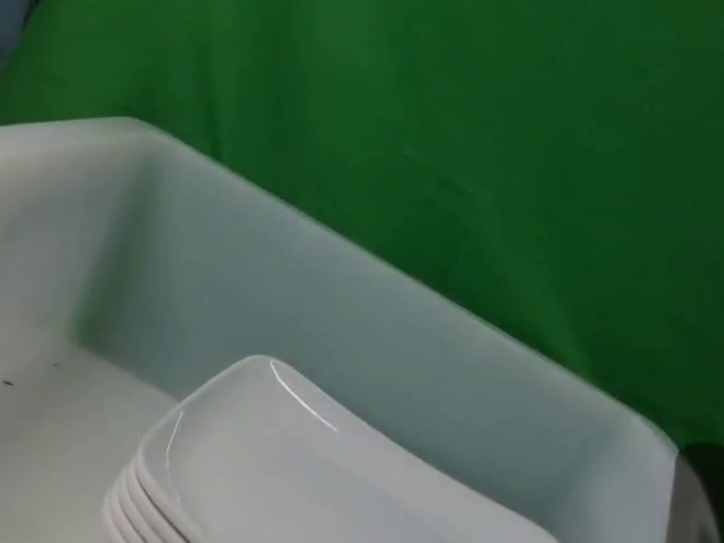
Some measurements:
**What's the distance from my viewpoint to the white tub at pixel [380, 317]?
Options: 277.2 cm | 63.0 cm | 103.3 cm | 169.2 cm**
63.0 cm

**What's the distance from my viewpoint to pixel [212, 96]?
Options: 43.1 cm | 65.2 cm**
65.2 cm

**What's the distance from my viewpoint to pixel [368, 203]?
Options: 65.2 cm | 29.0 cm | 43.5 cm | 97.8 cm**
65.2 cm

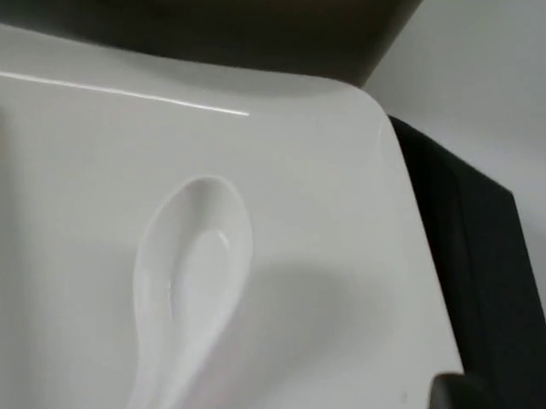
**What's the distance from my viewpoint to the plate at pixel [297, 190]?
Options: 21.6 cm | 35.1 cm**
35.1 cm

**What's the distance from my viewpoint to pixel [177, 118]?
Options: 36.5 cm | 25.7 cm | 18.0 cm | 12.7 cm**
36.5 cm

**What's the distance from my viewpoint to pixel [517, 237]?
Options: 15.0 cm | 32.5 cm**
32.5 cm

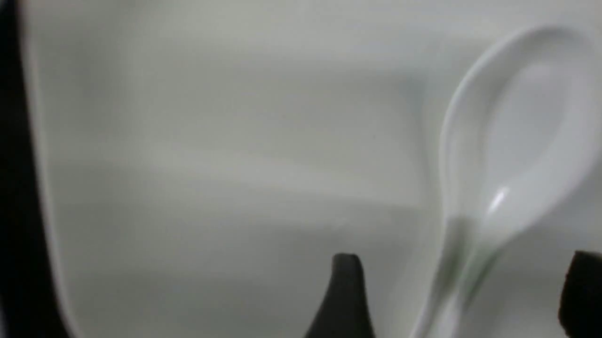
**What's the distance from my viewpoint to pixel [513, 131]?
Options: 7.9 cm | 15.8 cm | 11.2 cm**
15.8 cm

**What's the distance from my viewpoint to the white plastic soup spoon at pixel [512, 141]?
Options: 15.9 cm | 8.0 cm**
15.9 cm

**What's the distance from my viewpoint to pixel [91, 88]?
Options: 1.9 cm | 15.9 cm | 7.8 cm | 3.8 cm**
15.9 cm

